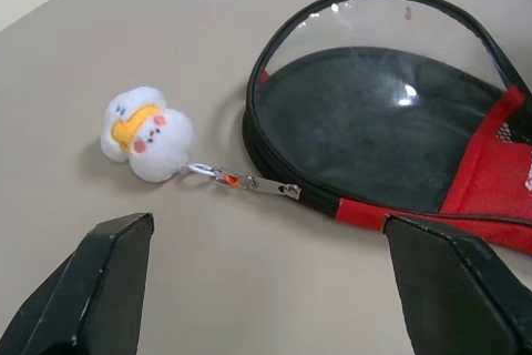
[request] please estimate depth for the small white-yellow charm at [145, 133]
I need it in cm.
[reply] 24 centimetres, roughly.
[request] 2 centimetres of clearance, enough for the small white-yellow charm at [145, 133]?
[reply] No
